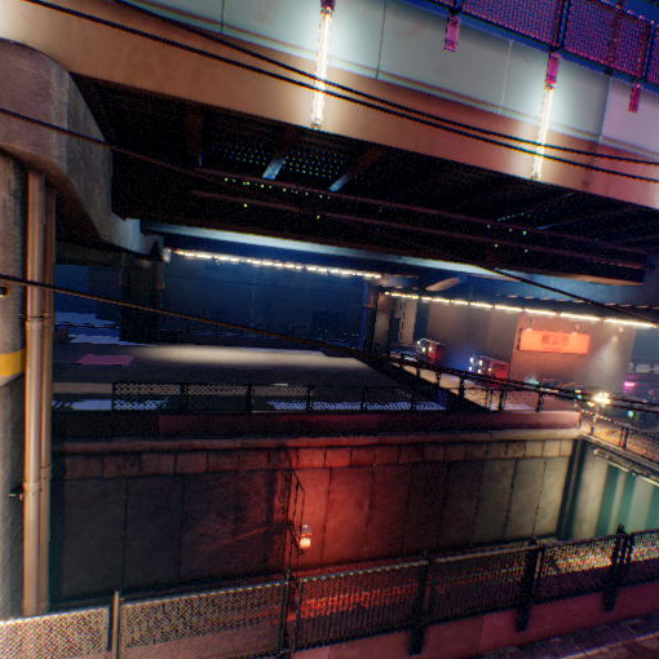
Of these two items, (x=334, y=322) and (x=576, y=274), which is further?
(x=334, y=322)

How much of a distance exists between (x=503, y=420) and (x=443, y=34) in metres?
17.6

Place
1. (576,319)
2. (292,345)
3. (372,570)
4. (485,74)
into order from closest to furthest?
(372,570)
(485,74)
(576,319)
(292,345)

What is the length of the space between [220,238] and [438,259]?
8.09 m

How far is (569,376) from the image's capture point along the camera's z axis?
3220cm

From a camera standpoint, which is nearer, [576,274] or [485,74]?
[485,74]

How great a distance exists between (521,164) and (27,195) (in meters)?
9.24

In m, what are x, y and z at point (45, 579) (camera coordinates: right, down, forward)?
(-5.11, 4.53, 7.47)

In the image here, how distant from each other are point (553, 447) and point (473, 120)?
1916 cm

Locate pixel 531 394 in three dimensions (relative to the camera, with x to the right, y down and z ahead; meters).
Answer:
(14.89, 4.83, 29.96)

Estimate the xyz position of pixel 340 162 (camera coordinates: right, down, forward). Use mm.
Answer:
(273, -3917, 9810)

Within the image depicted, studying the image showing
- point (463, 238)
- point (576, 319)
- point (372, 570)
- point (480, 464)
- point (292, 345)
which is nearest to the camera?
point (372, 570)

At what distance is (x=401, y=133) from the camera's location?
8088 millimetres

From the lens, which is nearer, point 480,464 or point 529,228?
point 529,228

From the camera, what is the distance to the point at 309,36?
7321 millimetres

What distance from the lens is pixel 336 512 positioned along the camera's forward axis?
18309 mm

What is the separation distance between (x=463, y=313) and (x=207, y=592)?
110 ft

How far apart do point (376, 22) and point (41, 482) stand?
986 cm

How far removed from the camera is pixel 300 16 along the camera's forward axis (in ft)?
23.7

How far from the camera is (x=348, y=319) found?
52627 millimetres

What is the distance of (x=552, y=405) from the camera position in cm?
2737

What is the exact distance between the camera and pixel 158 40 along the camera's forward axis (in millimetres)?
4213

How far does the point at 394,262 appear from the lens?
18174 mm
